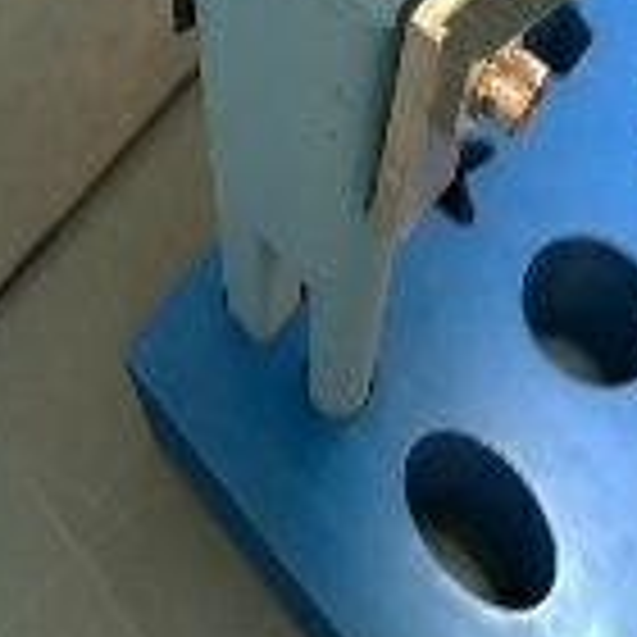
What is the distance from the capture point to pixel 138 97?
32.7 cm

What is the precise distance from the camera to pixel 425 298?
0.788 feet

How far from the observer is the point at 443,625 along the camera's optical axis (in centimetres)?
20.0

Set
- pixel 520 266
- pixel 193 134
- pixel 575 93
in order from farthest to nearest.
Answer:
pixel 193 134, pixel 575 93, pixel 520 266

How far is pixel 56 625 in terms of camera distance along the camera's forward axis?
0.250 meters

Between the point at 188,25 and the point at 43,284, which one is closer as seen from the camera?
the point at 188,25

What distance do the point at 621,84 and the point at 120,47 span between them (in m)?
0.213

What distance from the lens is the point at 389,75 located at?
0.388ft

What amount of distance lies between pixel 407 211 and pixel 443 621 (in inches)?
3.98

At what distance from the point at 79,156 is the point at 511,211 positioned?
0.187 m

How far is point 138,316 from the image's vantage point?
299 millimetres

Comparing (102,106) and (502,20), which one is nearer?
(502,20)

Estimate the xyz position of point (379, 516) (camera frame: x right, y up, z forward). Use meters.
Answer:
(0.017, -0.042, 0.212)

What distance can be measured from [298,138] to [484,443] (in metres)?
0.109

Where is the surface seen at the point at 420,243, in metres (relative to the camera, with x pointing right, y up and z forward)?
(0.035, 0.020, 0.248)

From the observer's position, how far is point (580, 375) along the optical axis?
280 millimetres

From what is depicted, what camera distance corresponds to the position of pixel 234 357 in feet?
0.765

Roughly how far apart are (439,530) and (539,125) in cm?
11.6

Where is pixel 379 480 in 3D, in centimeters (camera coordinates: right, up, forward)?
(1.8, -3.5, 21.6)

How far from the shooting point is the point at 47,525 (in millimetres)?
264

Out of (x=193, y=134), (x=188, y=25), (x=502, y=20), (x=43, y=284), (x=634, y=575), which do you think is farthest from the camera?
(x=193, y=134)

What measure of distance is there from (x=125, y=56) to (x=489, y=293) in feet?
0.615

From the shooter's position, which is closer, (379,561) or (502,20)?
(502,20)
